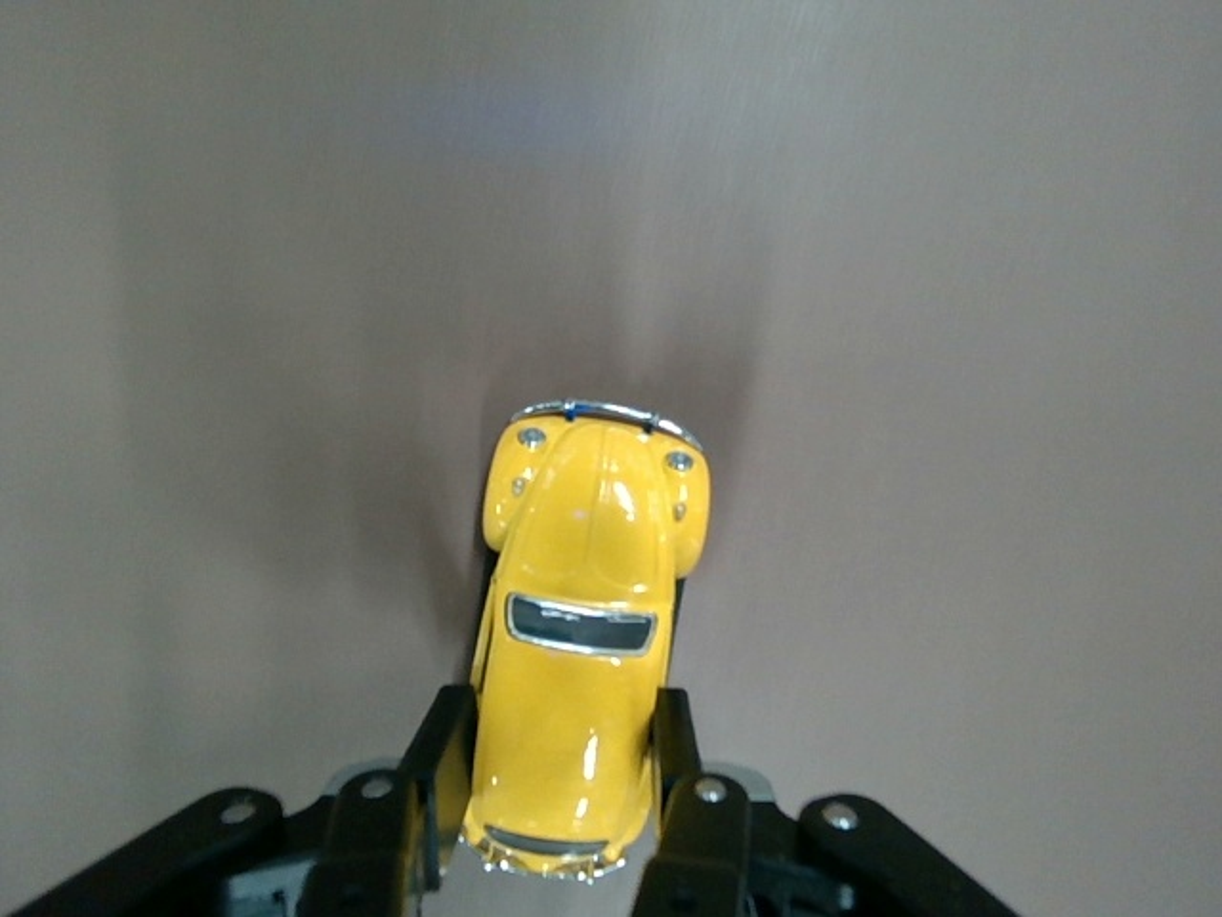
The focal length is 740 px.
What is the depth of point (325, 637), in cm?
16.6
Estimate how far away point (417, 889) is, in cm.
10.7
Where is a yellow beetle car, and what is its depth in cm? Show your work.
Pixel: (583, 639)
Edge pixels: (559, 875), (606, 404)
Size in pixels = sqrt((606 - 559)^2 + (875 - 404)^2) = 473 px
True size ≈ 9.4 cm
Depth = focal length * true size / size in pixels = 740 * 9.4 / 473 = 14.7 cm
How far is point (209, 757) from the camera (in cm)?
16.9
